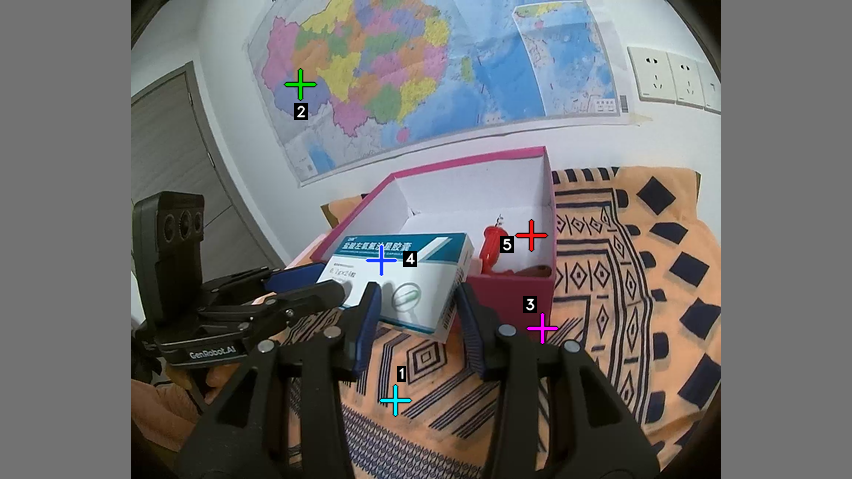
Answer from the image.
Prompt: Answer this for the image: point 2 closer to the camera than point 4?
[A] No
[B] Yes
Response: A

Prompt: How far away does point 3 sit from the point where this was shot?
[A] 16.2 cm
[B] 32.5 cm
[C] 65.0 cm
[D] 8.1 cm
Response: A

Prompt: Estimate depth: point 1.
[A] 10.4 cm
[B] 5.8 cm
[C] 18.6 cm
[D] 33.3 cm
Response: C

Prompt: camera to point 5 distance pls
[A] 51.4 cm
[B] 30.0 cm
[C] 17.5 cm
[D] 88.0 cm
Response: B

